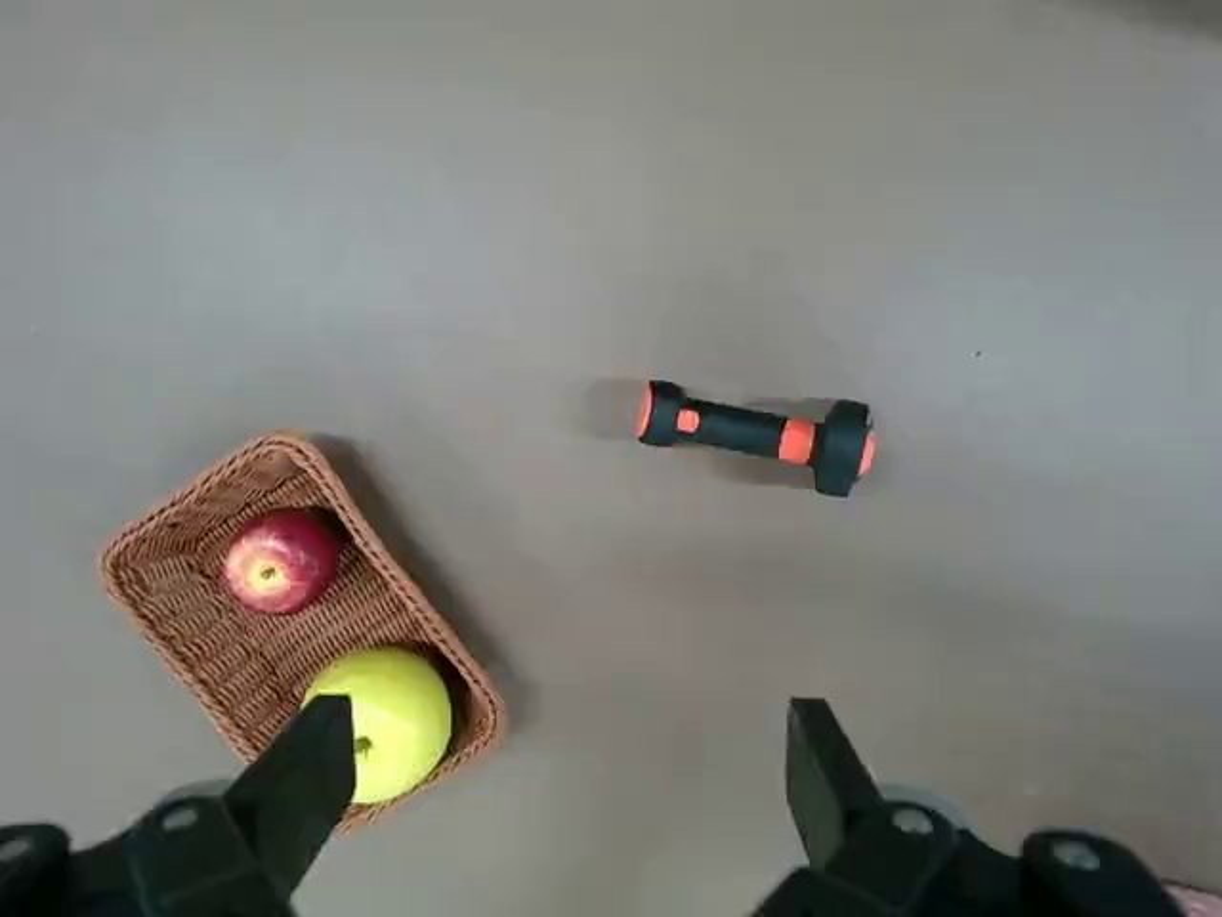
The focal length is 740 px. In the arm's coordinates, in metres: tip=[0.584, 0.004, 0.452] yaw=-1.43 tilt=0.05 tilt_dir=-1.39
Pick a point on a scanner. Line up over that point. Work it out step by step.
Scanner: at (755, 430)
Where the gripper would land: (584, 462)
Offset right in the picture ≈ 0.126 m
Offset up in the picture ≈ 0.029 m
Picture right, in the arm's axes = (cos(yaw), sin(yaw)) = (cos(-1.43), sin(-1.43)) = (0.140, -0.990)
Picture up, in the arm's axes = (-sin(yaw), cos(yaw)) = (0.990, 0.140)
Move = offset right × picture right + offset up × picture up = 0.126 × (0.140, -0.990) + 0.029 × (0.990, 0.140) = (0.046, -0.121) m
Goal = tip + move = (0.584, 0.004) + (0.046, -0.121) = (0.630, -0.117) m
Distance to move = √(0.046² + (-0.121)²) = 0.129 m
Already lined up (within 0.02 m)? 0.129 ≥ 0.02, so no
